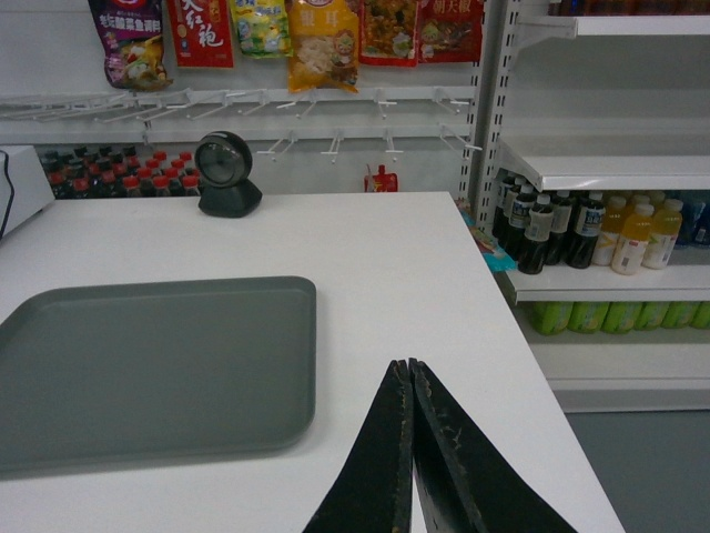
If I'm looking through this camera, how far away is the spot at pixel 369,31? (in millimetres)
1040

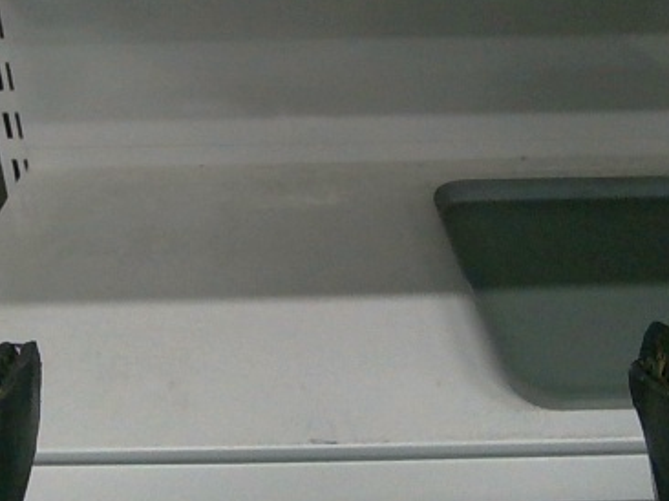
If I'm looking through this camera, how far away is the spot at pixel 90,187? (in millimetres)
638

